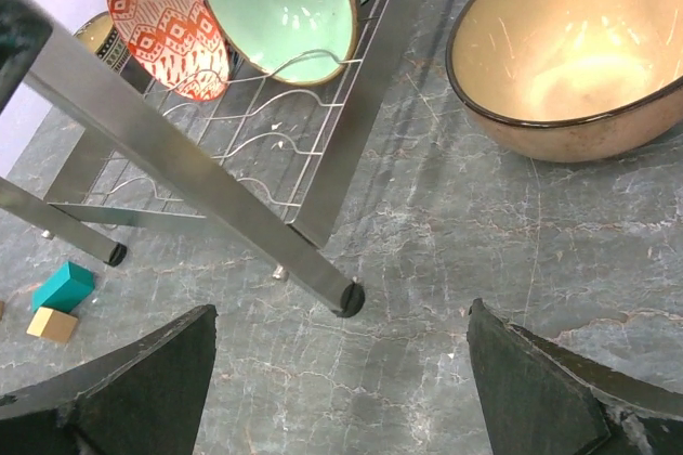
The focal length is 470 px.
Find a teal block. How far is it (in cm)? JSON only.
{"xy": [60, 295], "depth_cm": 41.9}
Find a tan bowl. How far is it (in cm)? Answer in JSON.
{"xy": [582, 75], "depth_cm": 26.8}
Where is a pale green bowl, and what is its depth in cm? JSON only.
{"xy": [276, 29], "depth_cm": 34.7}
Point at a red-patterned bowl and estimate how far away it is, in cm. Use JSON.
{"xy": [171, 37], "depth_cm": 41.9}
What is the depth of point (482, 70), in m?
0.258
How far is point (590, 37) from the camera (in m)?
0.261
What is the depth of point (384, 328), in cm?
26.9
